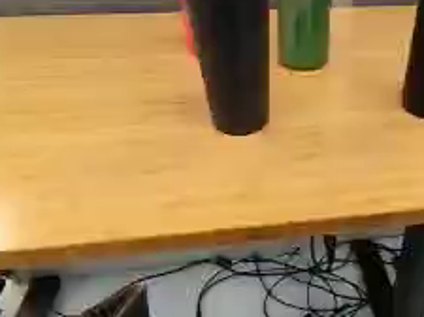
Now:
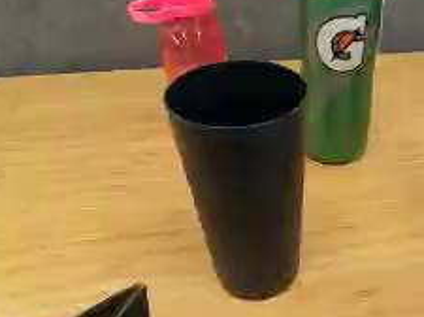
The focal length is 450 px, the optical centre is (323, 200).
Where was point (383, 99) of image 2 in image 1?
[347, 34]
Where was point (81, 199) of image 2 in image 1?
[118, 84]
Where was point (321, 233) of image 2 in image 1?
[286, 105]
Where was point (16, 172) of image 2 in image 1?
[70, 69]
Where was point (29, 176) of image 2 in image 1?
[80, 71]
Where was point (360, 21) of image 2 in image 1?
out of view
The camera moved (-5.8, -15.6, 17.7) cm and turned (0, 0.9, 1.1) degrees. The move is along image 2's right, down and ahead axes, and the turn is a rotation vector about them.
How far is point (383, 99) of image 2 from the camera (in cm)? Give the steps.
In image 1: (347, 34)
Lens distortion: small
Without the rotation = (347, 34) rotated by (0, -0.9, -1.1) degrees = (337, 34)
Parallax in y = 34 - 99 = -65 px
Pixels from centre = 34 - 200 = -166 px
Depth = (focal length * move down - pixels from centre * move ahead) / parallax = (450 * (-15.6) - (-166) * 17.7) / (-65) = (-7020 - (-2938.2)) / (-65) = -4081.8 / (-65) = 62.8 cm
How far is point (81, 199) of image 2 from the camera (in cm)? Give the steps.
In image 1: (118, 84)
Lens distortion: small
Without the rotation = (118, 84) rotated by (0, -0.9, -1.1) degrees = (107, 87)
Parallax in y = 87 - 199 = -112 px
Pixels from centre = 87 - 200 = -113 px
Depth = (focal length * move down - pixels from centre * move ahead) / parallax = (450 * (-15.6) - (-113) * 17.7) / (-112) = (-7020 - (-2000.1)) / (-112) = -5019.9 / (-112) = 44.8 cm
